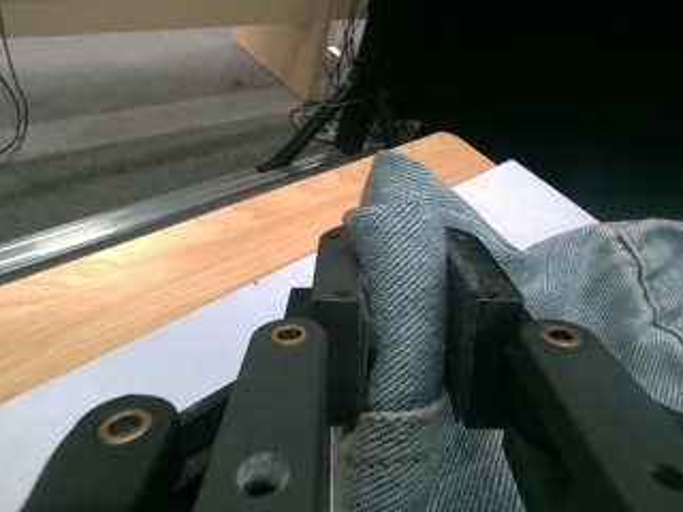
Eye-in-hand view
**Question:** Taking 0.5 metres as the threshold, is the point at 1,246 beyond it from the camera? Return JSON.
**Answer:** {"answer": true}

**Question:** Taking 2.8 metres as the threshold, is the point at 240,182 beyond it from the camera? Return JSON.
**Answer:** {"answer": false}

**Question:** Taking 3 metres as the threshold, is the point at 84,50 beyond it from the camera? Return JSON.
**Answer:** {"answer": false}

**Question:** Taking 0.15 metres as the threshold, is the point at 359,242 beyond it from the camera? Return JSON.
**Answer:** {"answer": false}

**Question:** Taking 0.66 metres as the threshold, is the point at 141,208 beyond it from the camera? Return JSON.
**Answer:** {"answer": true}

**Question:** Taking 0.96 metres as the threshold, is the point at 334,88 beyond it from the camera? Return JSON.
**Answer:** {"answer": true}

